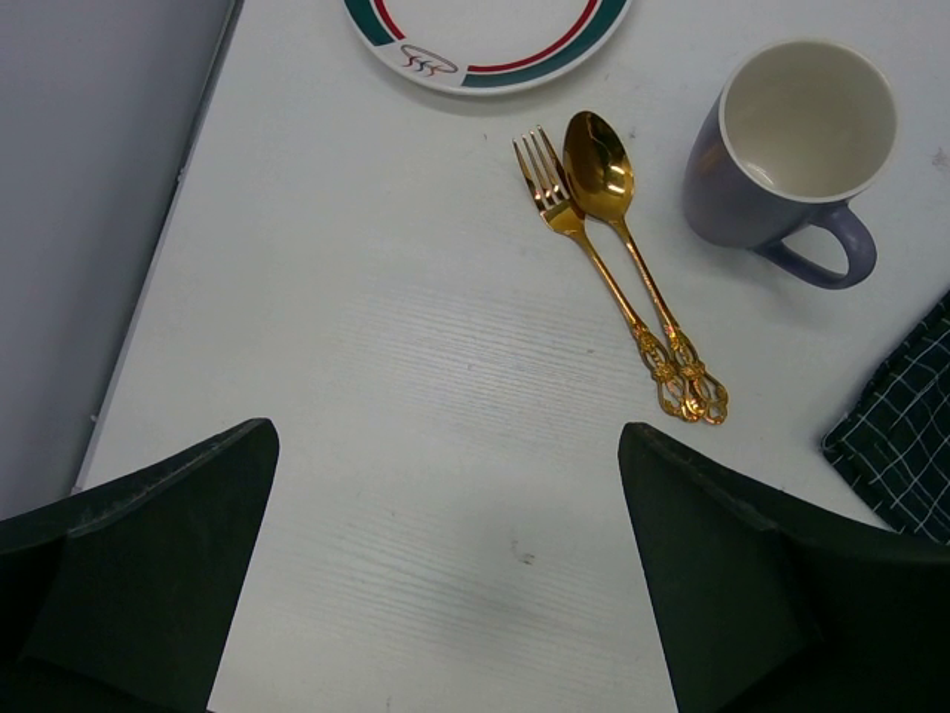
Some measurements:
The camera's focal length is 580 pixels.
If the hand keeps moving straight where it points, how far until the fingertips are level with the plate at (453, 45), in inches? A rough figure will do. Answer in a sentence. The plate at (453, 45) lies ahead of the gripper tips, along the gripper axis, by 13 inches.
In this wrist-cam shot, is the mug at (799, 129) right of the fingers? yes
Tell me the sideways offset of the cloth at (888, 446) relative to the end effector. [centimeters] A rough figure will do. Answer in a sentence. The sideways correction needed to align the end effector with the cloth at (888, 446) is 25 centimeters to the right.
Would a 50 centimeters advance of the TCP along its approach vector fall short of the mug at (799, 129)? no
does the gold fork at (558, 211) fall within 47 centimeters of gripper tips yes
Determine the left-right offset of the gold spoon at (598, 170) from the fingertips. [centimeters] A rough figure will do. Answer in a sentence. The TCP must translate sideways to align with the gold spoon at (598, 170), by 8 centimeters to the right.
